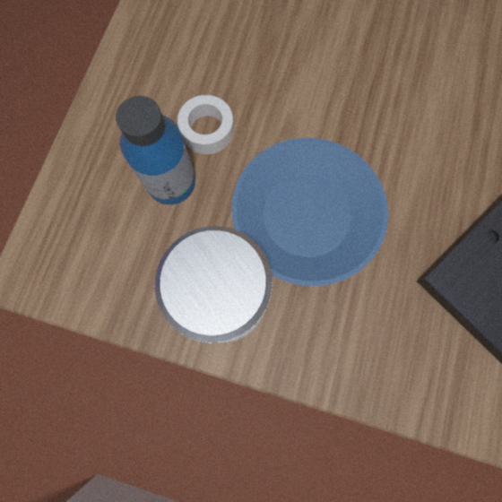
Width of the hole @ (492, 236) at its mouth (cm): 1
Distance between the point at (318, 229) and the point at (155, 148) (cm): 16
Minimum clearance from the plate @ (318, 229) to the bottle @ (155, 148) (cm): 4
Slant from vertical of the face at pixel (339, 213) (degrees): 90
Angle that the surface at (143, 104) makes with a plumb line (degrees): 90
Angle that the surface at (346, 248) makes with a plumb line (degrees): 56
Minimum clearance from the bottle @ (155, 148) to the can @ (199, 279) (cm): 7
